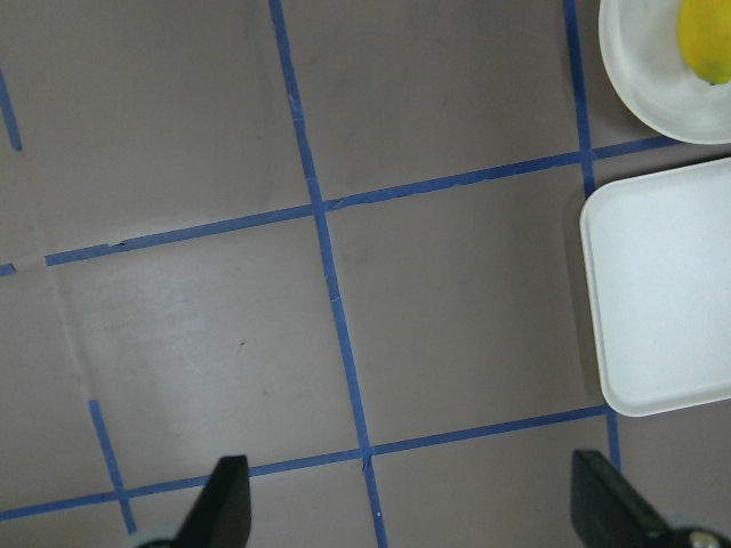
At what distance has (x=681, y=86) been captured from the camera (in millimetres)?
443

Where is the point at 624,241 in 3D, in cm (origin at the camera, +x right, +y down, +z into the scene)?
(22.8, -2.9, 47.2)

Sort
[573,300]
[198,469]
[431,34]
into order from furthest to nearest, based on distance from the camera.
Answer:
1. [198,469]
2. [573,300]
3. [431,34]

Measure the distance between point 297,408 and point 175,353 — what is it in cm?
12.5

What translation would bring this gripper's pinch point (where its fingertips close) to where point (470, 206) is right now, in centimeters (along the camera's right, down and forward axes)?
(7.8, -11.8, 30.8)

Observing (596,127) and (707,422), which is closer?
(596,127)

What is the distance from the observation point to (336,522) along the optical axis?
532mm

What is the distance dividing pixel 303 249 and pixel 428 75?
0.18m

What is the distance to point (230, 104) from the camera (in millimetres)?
450

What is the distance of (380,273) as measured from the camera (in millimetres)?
480

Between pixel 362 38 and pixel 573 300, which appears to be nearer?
pixel 362 38

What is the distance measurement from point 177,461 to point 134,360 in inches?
4.33

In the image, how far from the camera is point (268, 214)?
18.48 inches

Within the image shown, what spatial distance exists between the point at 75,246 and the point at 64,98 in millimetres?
127

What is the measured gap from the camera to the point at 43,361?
1.631 feet

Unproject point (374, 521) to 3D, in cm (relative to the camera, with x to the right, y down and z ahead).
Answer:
(0.6, 24.8, 53.2)

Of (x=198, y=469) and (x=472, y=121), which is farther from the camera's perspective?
(x=198, y=469)

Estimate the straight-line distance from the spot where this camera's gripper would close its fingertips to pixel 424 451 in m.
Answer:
0.38

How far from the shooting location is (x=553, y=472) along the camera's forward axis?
52.1 cm

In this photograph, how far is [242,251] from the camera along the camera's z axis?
47.6cm

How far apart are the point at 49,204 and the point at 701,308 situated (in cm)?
59.4

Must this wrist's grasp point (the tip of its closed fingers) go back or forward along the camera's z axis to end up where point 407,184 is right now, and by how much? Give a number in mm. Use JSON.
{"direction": "forward", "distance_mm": 304}

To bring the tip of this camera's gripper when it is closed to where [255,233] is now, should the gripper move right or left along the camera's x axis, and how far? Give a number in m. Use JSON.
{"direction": "left", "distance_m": 0.112}

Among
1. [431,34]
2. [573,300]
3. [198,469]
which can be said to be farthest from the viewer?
[198,469]

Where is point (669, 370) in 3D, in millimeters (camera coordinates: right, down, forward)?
(283, 91, 497)

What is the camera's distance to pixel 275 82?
44.7 cm

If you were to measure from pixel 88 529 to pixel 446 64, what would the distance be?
0.56m
